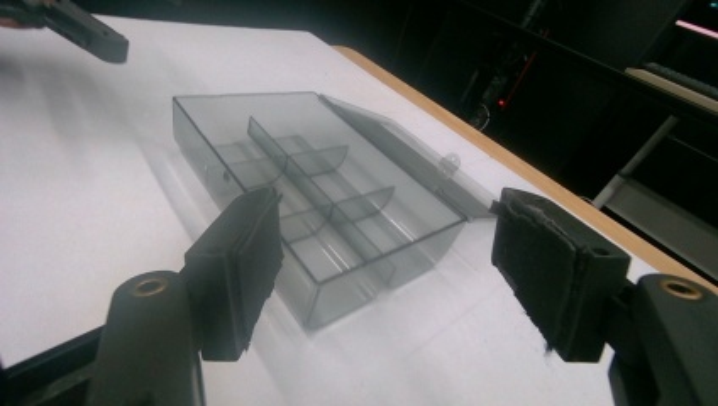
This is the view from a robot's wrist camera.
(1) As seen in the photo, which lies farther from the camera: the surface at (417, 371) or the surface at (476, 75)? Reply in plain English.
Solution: The surface at (476, 75) is farther.
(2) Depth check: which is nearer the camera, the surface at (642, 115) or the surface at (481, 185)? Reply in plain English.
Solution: The surface at (481, 185), it seems.
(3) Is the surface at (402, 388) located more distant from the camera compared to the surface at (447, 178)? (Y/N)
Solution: N.
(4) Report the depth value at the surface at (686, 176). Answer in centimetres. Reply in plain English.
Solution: Close to 127.2 cm.
